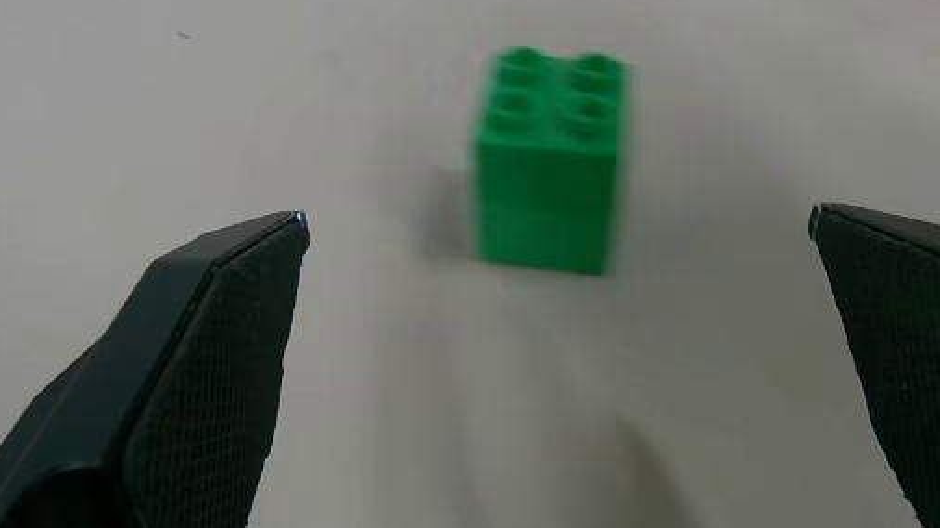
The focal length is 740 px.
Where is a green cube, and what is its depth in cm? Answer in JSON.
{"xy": [553, 121], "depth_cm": 14.8}
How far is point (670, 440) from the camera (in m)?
0.134
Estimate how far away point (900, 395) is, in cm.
8.1
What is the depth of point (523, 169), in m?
0.146
